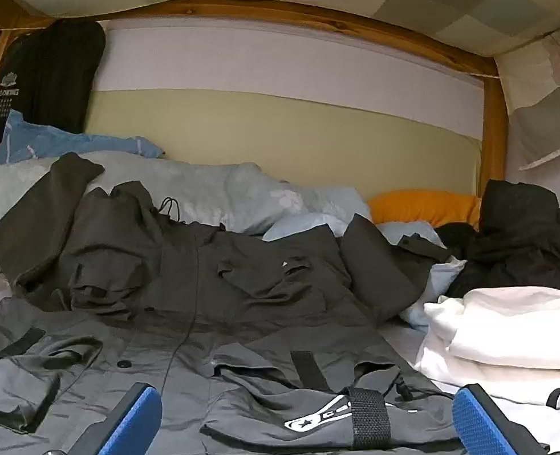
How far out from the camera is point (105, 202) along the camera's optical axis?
0.571m

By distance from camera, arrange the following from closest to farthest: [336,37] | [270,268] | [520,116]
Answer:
1. [270,268]
2. [520,116]
3. [336,37]

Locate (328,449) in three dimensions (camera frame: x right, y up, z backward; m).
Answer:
(0.029, -0.135, -0.182)

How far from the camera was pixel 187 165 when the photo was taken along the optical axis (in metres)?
0.941

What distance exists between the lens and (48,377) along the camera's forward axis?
0.234 meters

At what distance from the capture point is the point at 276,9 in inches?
42.19

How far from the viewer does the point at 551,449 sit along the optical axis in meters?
0.173

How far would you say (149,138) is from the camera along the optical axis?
110.2cm

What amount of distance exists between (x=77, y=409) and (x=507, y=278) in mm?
603

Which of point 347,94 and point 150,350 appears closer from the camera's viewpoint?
point 150,350

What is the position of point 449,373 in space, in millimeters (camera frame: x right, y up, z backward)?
(181, -151, -319)

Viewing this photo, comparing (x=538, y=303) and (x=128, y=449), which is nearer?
(x=128, y=449)

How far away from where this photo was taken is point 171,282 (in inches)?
20.20

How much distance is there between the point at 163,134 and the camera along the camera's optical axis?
110.6cm

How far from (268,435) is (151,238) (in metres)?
0.445

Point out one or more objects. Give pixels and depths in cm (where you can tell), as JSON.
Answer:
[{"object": "white logo", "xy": [326, 413]}, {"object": "folded white garment", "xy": [537, 350], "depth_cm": 26.2}]

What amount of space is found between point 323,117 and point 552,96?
76.9 centimetres

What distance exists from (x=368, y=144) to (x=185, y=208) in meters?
0.702
